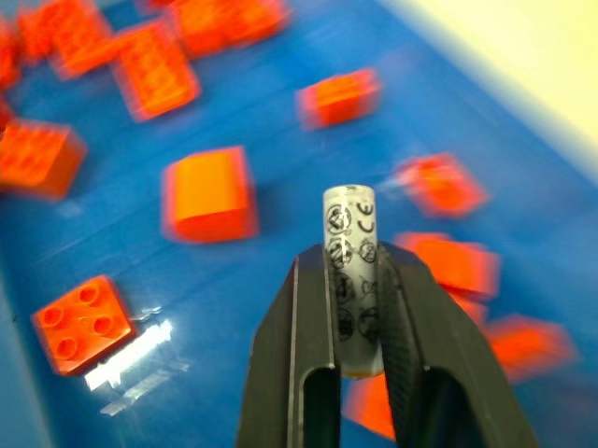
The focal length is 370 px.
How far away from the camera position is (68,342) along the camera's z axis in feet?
0.503

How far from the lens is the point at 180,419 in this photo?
0.146 meters

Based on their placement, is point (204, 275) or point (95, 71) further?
point (95, 71)

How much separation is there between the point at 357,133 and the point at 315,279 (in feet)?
0.475

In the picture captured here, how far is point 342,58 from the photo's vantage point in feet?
0.759

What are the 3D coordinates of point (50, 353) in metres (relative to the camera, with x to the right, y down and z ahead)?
(-0.103, 0.055, 0.154)

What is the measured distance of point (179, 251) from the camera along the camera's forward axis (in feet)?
0.584

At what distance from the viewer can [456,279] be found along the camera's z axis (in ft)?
0.477

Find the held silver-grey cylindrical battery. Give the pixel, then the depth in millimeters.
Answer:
(350, 280), 88 millimeters

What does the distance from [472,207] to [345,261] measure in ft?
0.374

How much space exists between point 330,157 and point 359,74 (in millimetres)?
64

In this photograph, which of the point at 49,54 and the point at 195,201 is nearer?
the point at 195,201

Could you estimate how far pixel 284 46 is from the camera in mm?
240

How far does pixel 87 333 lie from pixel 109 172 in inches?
3.49

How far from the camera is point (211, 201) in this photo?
161mm

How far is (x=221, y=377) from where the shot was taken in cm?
15.4

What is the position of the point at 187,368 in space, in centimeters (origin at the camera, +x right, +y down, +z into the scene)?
(-4.5, 6.1, 15.5)

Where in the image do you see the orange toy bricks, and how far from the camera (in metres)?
[208, 192], 0.162 metres
